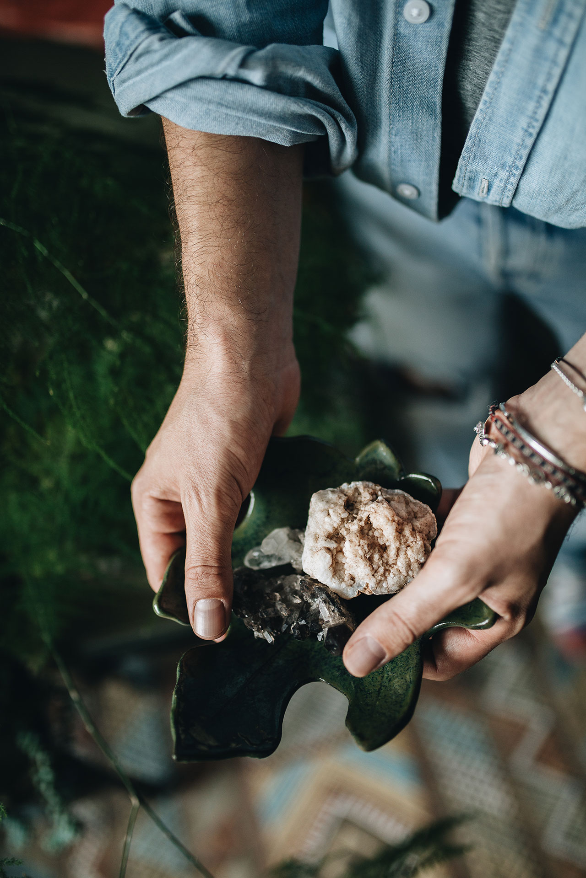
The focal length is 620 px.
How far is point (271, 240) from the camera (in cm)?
38.0
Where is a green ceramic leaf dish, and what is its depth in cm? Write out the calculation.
Position in the image: (271, 673)
Edges: (237, 755), (374, 441)
Span in pixels = sqrt((374 - 237)**2 + (755 - 441)**2) = 343 px
True span ~ 17.4 cm
Depth = focal length * true span / span in pixels = 620 * 17.4 / 343 = 31.5 cm
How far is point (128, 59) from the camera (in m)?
0.326
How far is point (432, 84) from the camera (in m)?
0.336
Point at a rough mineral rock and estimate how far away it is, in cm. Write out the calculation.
Position in the image: (366, 538)
Edges: (303, 547), (436, 531)
Span in pixels = sqrt((436 - 303)**2 + (547 - 531)**2) = 134 px
True span ~ 7.0 cm
Depth = focal length * true span / span in pixels = 620 * 7.0 / 134 = 32.4 cm
